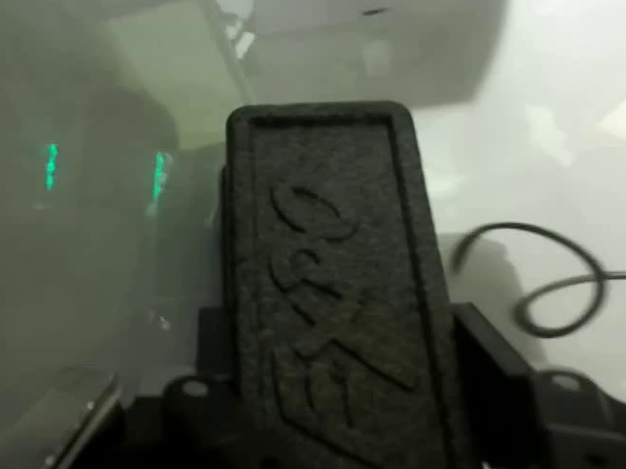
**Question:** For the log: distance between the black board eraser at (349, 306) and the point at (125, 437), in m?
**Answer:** The distance is about 0.062 meters.

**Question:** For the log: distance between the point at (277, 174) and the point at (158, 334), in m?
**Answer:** The distance is about 0.057 meters.

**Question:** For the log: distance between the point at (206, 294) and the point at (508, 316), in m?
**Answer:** The distance is about 0.086 meters.

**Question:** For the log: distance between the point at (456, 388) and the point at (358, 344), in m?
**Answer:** The distance is about 0.021 meters.

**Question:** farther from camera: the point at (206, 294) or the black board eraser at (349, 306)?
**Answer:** It would be the point at (206, 294).

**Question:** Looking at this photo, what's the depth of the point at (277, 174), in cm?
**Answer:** 17.6 centimeters, roughly.

